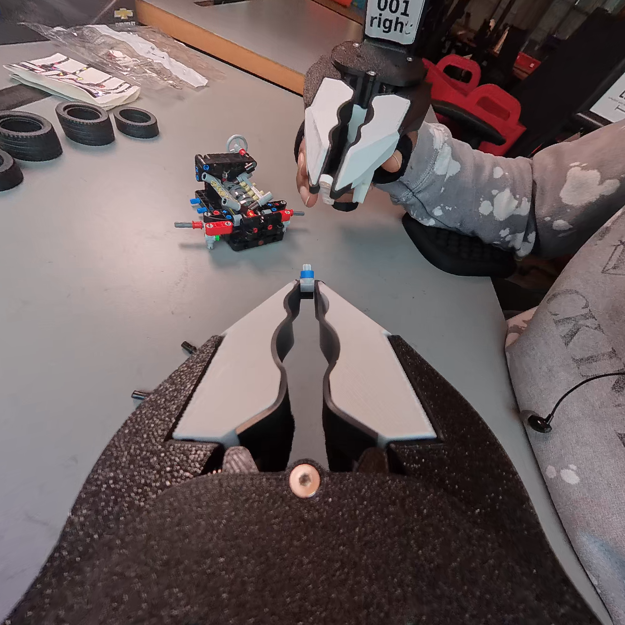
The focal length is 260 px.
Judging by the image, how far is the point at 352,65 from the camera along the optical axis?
193mm

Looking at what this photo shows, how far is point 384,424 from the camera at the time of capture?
0.218 feet

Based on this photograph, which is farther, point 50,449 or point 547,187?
point 547,187

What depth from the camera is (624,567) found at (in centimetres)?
16.5

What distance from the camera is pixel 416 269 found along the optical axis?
320 mm

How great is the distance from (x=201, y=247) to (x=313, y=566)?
9.66 inches

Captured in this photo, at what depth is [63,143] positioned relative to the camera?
10.33 inches

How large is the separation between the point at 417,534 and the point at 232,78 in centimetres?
66.1

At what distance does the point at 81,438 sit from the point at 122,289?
102 millimetres

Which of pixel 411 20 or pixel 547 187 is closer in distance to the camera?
pixel 411 20

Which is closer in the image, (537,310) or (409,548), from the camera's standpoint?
(409,548)

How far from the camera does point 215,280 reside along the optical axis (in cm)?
22.5

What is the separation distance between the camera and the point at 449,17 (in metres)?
2.056

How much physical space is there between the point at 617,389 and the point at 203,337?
0.311m

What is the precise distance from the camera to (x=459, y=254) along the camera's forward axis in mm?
332

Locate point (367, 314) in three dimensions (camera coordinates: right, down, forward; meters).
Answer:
(0.053, 0.002, 0.255)

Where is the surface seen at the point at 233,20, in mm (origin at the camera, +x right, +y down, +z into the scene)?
(-175, -645, 579)

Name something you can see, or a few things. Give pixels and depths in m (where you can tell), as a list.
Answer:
- clear plastic bag (135, 54)
- folded sheet (72, 79): 0.312 m
- grey table (101, 270): 0.199 m
